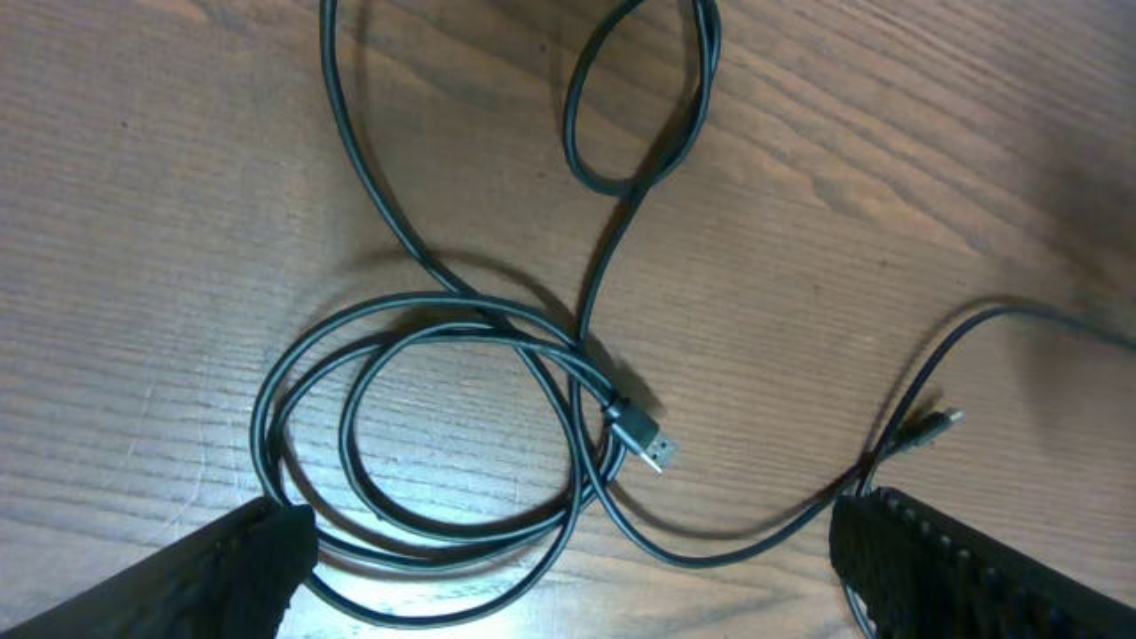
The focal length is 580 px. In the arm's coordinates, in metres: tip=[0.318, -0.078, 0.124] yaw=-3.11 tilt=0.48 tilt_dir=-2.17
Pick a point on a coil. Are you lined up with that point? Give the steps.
Coil: pixel (531, 338)
Going straight down, the gripper lands at: (468, 380)
Error right in the image ~ 0.023 m
Error up in the image ~ 0.017 m
Image right, in the arm's axes = (cos(yaw), sin(yaw)) = (cos(-3.11), sin(-3.11)) = (-1.000, -0.032)
Image up, in the arm's axes = (-sin(yaw), cos(yaw)) = (0.032, -1.000)
Move = error right * image right + error up * image up = 0.023 * (-1.000, -0.032) + 0.017 * (0.032, -1.000) = (-0.022, -0.018) m
Goal = tip + move = (0.318, -0.078) + (-0.022, -0.018) = (0.296, -0.096) m
Length of the move = sqrt((-0.022)**2 + (-0.018)**2) = 0.028 m
Lined up (within 0.02 m)? 0.028 >= 0.02, so no
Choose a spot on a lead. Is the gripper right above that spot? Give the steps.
Lead: pixel (748, 551)
Going straight down, the gripper lands at: (468, 380)
Error right in the image ~ 0.126 m
Error up in the image ~ -0.084 m
Image right, in the arm's axes = (cos(yaw), sin(yaw)) = (cos(-3.11), sin(-3.11)) = (-1.000, -0.032)
Image up, in the arm's axes = (-sin(yaw), cos(yaw)) = (0.032, -1.000)
Move = error right * image right + error up * image up = 0.126 * (-1.000, -0.032) + (-0.084) * (0.032, -1.000) = (-0.129, 0.080) m
Goal = tip + move = (0.318, -0.078) + (-0.129, 0.080) = (0.189, 0.002) m
Length of the move = sqrt((-0.129)**2 + 0.080**2) = 0.152 m
Lined up (within 0.02 m)? 0.152 >= 0.02, so no
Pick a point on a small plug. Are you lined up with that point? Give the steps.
Small plug: pixel (936, 425)
Going straight down, the gripper lands at: (468, 380)
Error right in the image ~ 0.230 m
Error up in the image ~ -0.031 m
Image right, in the arm's axes = (cos(yaw), sin(yaw)) = (cos(-3.11), sin(-3.11)) = (-1.000, -0.032)
Image up, in the arm's axes = (-sin(yaw), cos(yaw)) = (0.032, -1.000)
Move = error right * image right + error up * image up = 0.230 * (-1.000, -0.032) + (-0.031) * (0.032, -1.000) = (-0.231, 0.024) m
Goal = tip + move = (0.318, -0.078) + (-0.231, 0.024) = (0.087, -0.054) m
Length of the move = sqrt((-0.231)**2 + 0.024**2) = 0.232 m
Lined up (within 0.02 m)? 0.232 >= 0.02, so no
